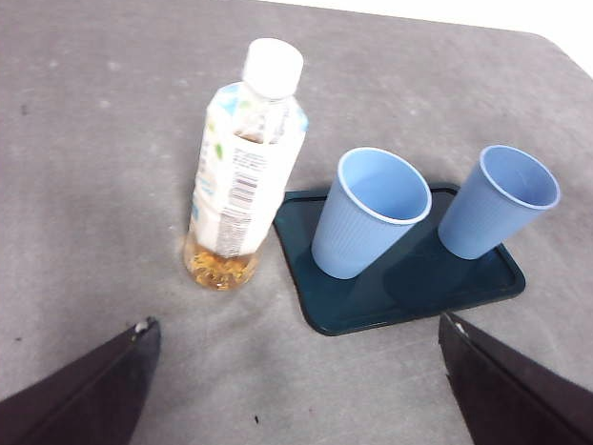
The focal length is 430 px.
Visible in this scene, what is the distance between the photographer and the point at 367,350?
38.0 cm

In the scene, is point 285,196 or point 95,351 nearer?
point 95,351

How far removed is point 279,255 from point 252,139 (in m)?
0.180

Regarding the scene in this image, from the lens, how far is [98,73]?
494 mm

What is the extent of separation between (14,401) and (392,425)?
32.2 centimetres

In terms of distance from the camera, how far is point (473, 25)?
3.002 ft

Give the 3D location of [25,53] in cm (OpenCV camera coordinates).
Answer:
(-29.8, -18.6, 48.0)

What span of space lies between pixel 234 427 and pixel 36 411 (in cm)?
26.3

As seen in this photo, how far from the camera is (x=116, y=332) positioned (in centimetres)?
33.1

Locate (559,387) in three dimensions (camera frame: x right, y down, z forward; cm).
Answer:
(4.9, 3.1, 8.0)

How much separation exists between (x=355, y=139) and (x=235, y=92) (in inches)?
12.78

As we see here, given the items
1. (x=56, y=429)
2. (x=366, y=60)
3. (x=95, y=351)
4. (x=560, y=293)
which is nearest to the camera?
(x=56, y=429)

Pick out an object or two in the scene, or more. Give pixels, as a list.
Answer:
- clear bottle (241, 171)

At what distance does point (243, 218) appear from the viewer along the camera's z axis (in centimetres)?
29.6

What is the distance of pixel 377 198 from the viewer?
1.335 ft

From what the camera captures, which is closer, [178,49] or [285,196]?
[285,196]

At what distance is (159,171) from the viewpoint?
43.5 cm

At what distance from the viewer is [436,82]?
71.8 cm
